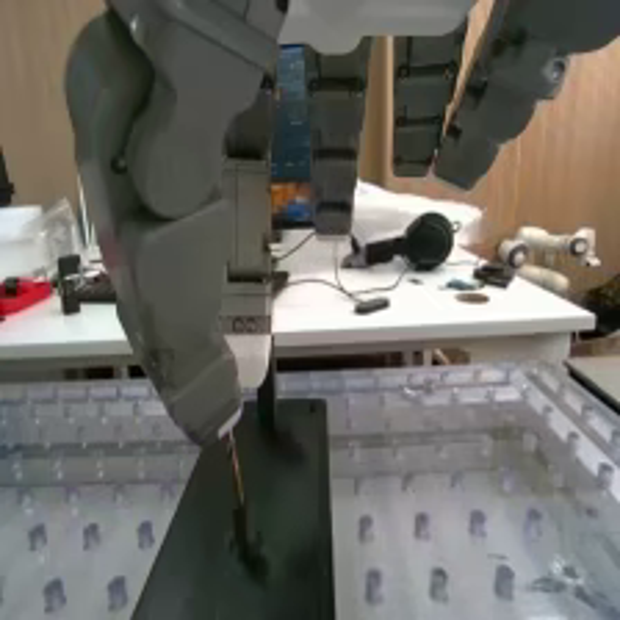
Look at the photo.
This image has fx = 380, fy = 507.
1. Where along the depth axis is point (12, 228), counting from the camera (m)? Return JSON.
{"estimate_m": 1.064}
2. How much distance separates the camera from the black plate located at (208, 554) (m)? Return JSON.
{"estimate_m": 0.145}
